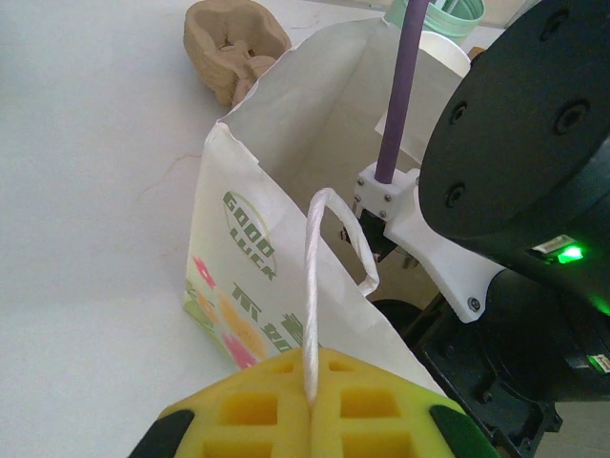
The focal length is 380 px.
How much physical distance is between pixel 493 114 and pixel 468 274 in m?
0.093

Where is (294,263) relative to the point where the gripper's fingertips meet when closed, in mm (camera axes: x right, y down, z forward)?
(-5, -23, 32)

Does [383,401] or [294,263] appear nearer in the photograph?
[383,401]

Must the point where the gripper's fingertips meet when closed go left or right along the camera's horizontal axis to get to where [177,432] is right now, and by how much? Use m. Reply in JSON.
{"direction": "left", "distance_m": 0.021}

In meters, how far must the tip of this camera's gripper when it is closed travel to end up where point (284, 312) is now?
0.060

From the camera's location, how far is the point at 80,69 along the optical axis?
415 millimetres

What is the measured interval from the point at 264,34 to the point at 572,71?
0.428 m

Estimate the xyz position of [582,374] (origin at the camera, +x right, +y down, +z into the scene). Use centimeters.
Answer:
(9.5, 5.0, 12.7)

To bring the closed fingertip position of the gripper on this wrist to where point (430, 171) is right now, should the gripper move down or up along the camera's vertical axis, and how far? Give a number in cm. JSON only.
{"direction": "up", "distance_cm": 5.0}

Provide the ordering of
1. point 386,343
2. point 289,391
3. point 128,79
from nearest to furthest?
point 289,391 < point 386,343 < point 128,79

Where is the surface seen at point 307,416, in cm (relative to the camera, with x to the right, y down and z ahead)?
(0.0, 3.2, 6.3)

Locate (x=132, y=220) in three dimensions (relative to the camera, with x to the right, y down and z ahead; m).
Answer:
(-0.168, -0.007, 0.362)

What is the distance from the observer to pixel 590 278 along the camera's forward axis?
75 millimetres

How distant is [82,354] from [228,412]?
298 mm

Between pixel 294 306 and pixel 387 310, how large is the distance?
0.423 feet

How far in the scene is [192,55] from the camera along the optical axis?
1.325 feet

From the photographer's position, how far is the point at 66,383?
0.292 m

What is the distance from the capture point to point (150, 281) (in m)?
0.345

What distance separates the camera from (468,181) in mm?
84

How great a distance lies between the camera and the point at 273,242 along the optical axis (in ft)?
0.414

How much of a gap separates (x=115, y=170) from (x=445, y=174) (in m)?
0.368

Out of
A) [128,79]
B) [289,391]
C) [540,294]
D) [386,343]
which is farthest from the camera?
[128,79]

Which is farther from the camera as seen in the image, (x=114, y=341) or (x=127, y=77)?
(x=127, y=77)

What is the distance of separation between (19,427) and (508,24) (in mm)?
1034

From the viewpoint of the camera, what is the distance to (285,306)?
5.83 inches

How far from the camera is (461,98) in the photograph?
0.329ft

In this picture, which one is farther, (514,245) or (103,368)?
(103,368)
